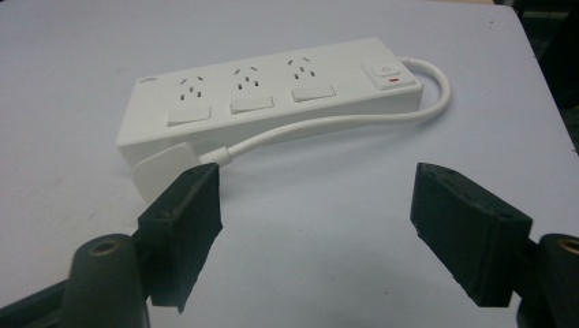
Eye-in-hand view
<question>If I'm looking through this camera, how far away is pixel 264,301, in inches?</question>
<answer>approximately 5.5 in</answer>
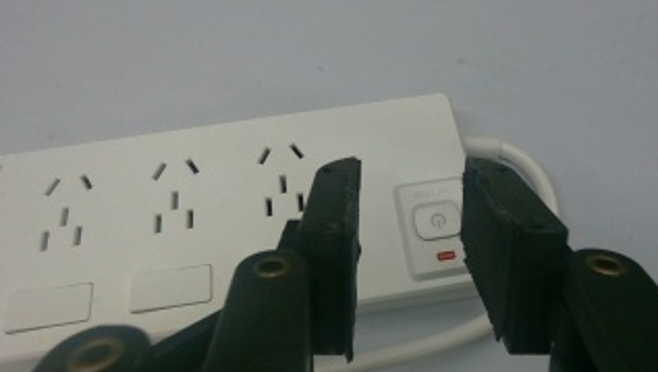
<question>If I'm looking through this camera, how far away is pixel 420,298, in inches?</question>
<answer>approximately 6.7 in</answer>
